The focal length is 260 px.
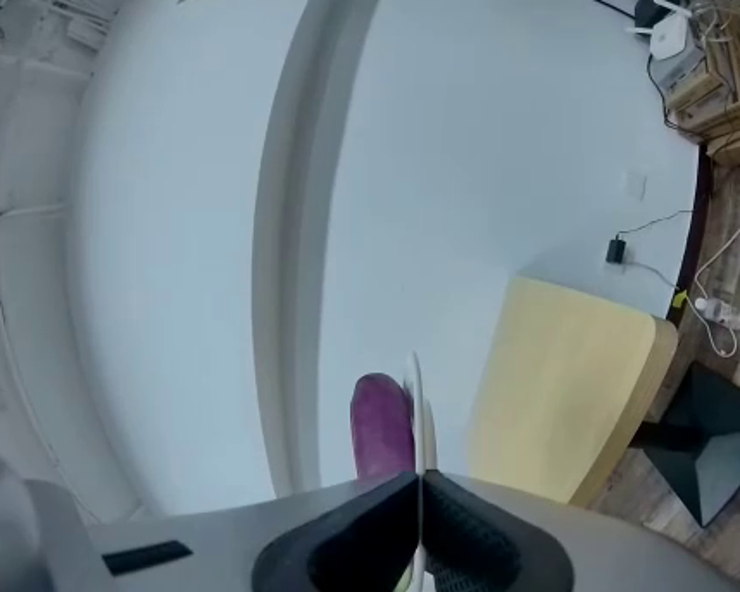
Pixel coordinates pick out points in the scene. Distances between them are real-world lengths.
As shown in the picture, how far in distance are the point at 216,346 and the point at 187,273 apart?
28.7 centimetres

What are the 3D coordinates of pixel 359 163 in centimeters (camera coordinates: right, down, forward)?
(-4.3, -43.5, 84.2)

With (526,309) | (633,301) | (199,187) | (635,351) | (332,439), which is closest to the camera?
(635,351)

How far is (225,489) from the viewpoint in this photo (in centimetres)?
117.1

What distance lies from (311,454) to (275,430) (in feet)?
0.769

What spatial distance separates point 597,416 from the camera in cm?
20.4

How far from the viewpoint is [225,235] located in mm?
831

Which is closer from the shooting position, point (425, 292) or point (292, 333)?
point (425, 292)

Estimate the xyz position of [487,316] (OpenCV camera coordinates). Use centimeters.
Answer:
(37.7, 5.9, 78.5)

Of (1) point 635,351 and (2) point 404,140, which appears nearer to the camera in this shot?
(1) point 635,351

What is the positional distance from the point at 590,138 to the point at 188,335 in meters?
1.590

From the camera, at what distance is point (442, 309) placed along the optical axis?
82.9 centimetres

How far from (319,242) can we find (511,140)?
0.700 metres

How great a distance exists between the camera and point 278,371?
1038 millimetres

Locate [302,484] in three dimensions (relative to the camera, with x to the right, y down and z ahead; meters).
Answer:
(-0.399, 0.973, 1.169)

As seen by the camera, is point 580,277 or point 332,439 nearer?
point 580,277

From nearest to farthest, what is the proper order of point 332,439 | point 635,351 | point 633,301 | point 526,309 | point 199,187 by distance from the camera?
point 635,351 → point 526,309 → point 633,301 → point 199,187 → point 332,439

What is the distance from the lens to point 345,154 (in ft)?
2.794

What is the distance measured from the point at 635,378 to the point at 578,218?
0.705 m

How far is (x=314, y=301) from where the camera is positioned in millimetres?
961

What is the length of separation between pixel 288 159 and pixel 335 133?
0.177 m

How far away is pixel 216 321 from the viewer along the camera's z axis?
0.903m

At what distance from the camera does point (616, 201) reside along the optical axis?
0.604 meters
